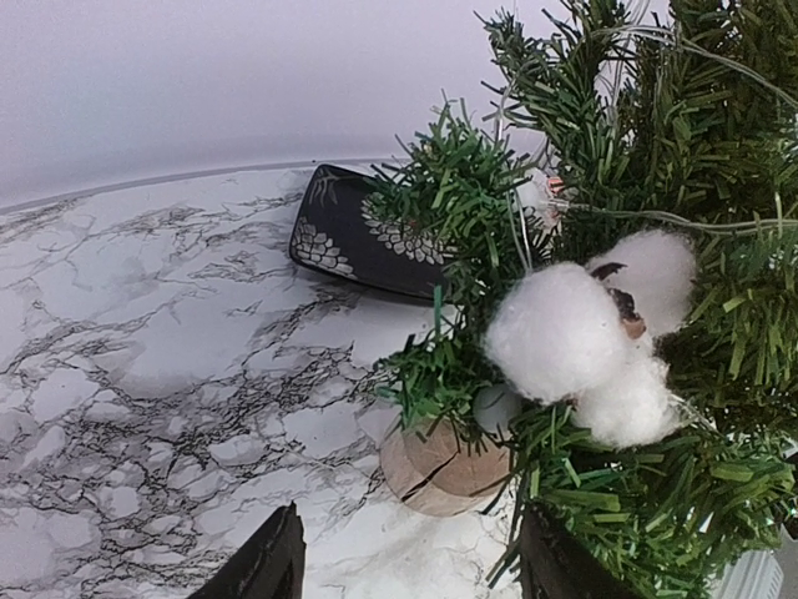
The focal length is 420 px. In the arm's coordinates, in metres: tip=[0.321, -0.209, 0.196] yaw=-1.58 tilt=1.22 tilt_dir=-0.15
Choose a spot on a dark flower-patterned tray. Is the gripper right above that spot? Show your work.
Dark flower-patterned tray: at (339, 240)
Going straight down, the gripper lands at: (306, 586)
Gap right in the image ≈ -0.012 m (measured parallel to the ground, though from here the point appears right of the landing spot)
Gap up in the image ≈ 0.326 m
Image right, in the arm's axes = (cos(yaw), sin(yaw)) = (cos(-1.58), sin(-1.58)) = (-0.009, -1.000)
Image up, in the arm's axes = (-sin(yaw), cos(yaw)) = (1.000, -0.009)
Move = gap right * image right + gap up * image up = -0.012 * (-0.009, -1.000) + 0.326 * (1.000, -0.009) = (0.326, 0.009) m
New position = tip + move = (0.321, -0.209) + (0.326, 0.009) = (0.647, -0.200) m
Length of the move = sqrt(0.326^2 + 0.009^2) = 0.326 m
Lined up (within 0.02 m)? 0.326 >= 0.02, so no
